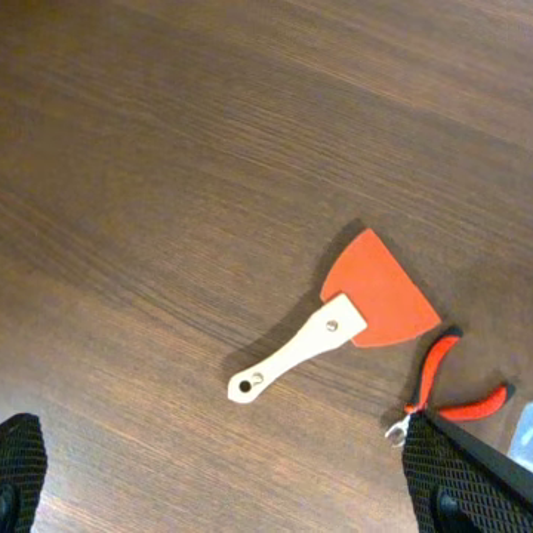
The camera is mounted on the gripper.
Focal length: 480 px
In a list sorted by increasing x-coordinate, would an object exactly at the image centre come after or before the scraper? before
If the left side of the image is trimmed away right up to the gripper, is the wooden handle removed? no
